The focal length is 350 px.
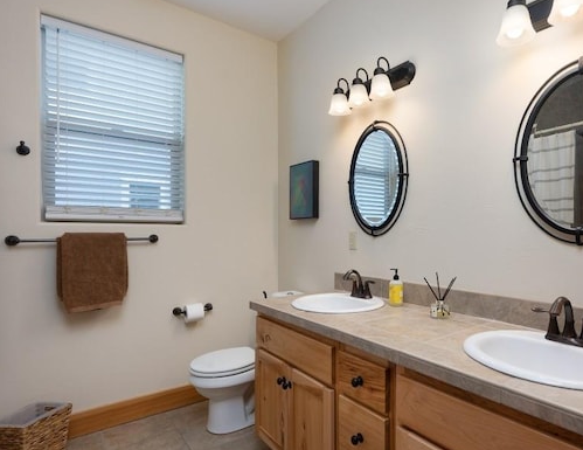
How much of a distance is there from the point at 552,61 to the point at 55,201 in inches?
98.7

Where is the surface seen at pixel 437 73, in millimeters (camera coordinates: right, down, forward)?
(699, -726, 1655)

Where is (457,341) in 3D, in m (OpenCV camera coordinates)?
(0.55, 0.39, 1.17)

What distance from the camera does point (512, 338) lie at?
1191 millimetres

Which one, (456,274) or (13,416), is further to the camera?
(13,416)

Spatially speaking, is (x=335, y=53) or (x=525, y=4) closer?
(x=525, y=4)

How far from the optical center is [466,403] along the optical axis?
0.94 m

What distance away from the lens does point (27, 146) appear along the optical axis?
1.95 meters

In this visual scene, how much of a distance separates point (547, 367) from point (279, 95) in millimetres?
2478

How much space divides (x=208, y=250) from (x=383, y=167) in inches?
54.2

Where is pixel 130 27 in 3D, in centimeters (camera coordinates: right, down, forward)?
(-104, -128, 227)

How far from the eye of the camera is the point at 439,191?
166 centimetres

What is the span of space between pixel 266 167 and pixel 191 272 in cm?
101

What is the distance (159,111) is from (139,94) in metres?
0.16

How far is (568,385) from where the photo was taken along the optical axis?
812 mm

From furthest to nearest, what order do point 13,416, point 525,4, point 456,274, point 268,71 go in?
point 268,71, point 13,416, point 456,274, point 525,4

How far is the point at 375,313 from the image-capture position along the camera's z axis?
159cm

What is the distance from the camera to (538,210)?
4.29 feet

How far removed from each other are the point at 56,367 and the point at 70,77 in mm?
1701

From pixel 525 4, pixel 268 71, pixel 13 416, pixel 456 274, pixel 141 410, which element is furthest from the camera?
pixel 268 71

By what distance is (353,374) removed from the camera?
1.30m

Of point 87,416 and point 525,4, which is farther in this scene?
point 87,416

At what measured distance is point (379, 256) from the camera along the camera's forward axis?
77.4 inches
